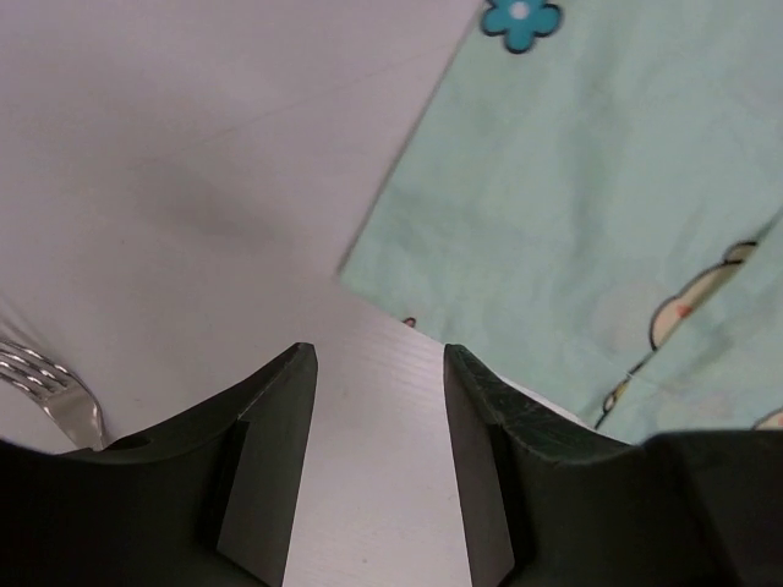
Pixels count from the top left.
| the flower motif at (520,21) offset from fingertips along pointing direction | 9.0 cm. |
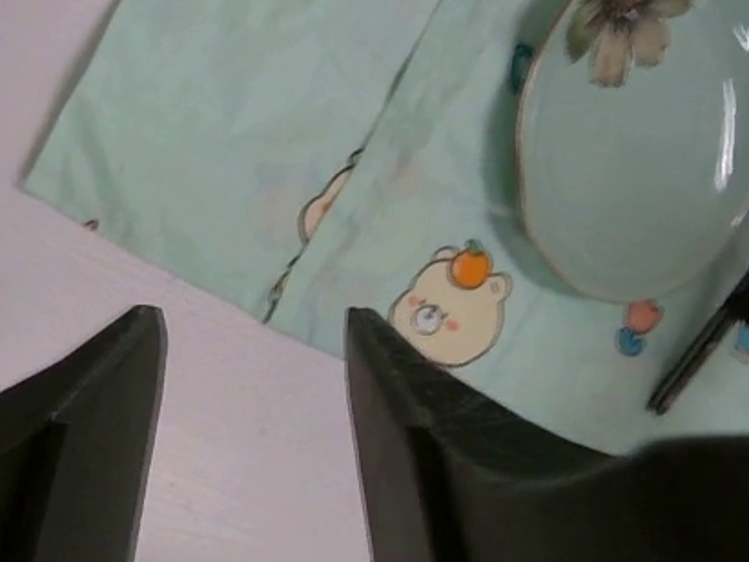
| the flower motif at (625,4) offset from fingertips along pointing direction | 25.6 cm. |
